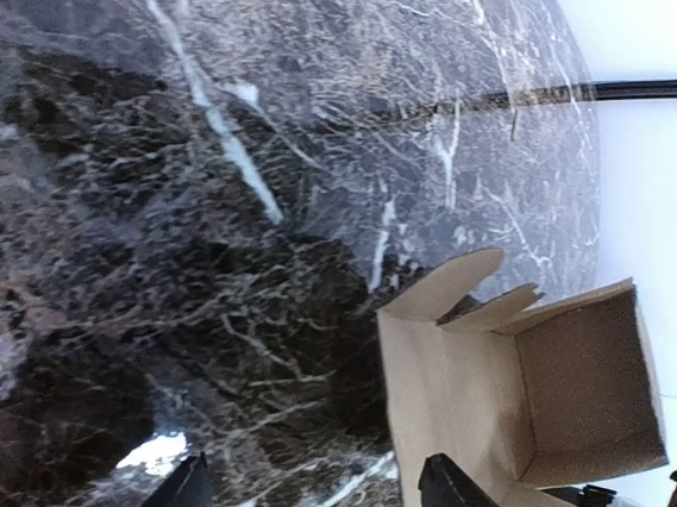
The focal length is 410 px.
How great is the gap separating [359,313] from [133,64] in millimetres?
118

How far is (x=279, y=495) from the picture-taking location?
135 mm

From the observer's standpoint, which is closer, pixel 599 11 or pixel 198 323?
pixel 198 323

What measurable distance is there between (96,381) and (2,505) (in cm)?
4.6

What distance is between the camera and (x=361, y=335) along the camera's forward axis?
0.530 feet

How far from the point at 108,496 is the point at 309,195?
0.375 ft

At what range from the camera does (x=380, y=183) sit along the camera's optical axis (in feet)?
0.536

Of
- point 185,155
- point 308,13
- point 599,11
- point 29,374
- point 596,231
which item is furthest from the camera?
point 596,231

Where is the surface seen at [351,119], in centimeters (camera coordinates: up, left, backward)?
(5.0, -0.5, -14.9)

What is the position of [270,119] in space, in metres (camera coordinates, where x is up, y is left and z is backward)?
(0.042, 0.021, -0.122)

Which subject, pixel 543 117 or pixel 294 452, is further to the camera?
pixel 543 117

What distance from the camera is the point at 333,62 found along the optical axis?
140 mm

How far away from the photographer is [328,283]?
0.479 feet

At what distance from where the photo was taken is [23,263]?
2.89 inches

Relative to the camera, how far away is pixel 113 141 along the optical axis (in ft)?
0.287

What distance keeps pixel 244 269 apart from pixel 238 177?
0.027 m

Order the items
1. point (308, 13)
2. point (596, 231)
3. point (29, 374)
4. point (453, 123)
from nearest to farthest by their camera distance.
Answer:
point (29, 374), point (308, 13), point (453, 123), point (596, 231)

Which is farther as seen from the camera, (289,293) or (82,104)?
(289,293)

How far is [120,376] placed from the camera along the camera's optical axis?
0.092 m

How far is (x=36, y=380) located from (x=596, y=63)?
88.8 centimetres

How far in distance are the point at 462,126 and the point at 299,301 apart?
14.3 cm

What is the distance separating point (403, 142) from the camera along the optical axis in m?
0.174

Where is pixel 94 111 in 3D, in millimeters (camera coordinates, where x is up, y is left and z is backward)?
(35, 59, -83)
